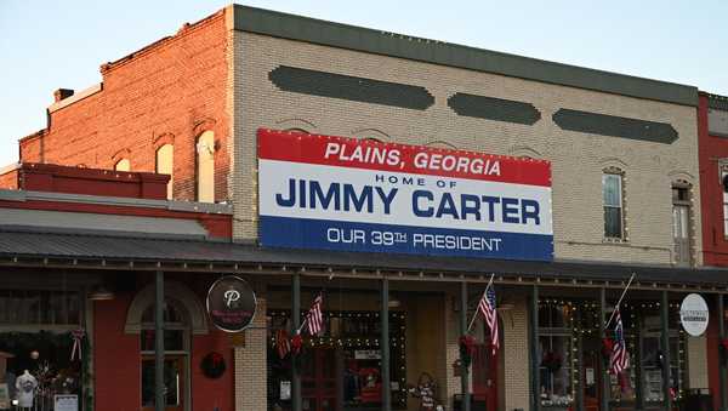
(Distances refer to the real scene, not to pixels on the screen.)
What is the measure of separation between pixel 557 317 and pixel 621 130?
5.70 metres

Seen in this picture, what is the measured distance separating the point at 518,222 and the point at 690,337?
7959 mm

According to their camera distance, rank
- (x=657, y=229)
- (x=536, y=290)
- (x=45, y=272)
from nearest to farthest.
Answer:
(x=45, y=272) < (x=536, y=290) < (x=657, y=229)

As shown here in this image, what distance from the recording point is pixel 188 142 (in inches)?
1185

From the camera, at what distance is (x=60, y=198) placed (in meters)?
25.6

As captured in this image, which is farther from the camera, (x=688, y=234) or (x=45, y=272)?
(x=688, y=234)

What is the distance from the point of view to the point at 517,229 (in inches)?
1298

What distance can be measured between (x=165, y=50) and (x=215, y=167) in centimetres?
443

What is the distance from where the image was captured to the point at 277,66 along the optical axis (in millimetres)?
29125

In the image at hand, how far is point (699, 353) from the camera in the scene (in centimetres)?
3753

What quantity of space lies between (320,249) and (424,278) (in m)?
2.74

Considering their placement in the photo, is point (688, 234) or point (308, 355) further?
point (688, 234)

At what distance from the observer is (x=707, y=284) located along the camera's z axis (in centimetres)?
3288

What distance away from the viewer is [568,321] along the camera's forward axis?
3541 cm

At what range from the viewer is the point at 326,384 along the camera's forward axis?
31.1 metres

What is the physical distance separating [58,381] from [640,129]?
1896 centimetres

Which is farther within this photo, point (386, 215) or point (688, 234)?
point (688, 234)

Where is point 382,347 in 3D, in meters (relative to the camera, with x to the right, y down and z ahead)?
(0.40, 3.03, 27.06)

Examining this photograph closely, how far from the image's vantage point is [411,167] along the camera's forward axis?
31125 millimetres

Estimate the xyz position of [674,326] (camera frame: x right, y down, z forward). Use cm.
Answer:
(914, 358, 3738)

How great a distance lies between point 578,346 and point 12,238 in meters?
17.6

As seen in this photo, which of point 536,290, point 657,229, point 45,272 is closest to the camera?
point 45,272

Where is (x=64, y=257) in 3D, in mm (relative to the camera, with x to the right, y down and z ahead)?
(-5258, 917, 22297)
